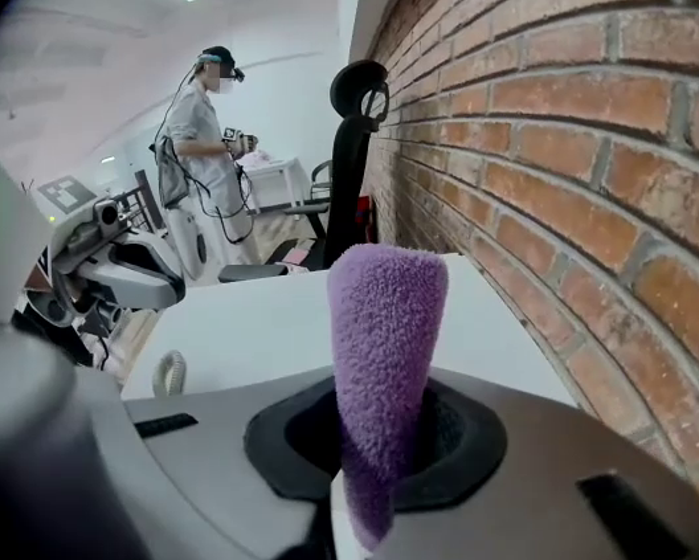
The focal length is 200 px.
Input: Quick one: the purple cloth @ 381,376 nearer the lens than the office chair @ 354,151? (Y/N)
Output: Y
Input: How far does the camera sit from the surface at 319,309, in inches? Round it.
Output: approx. 12 in
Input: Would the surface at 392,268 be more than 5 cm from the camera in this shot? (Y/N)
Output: Y
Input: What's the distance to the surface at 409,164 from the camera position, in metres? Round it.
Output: approx. 0.57 m
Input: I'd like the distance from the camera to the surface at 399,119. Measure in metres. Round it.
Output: approx. 0.59 m
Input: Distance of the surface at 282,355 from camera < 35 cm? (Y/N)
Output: Y
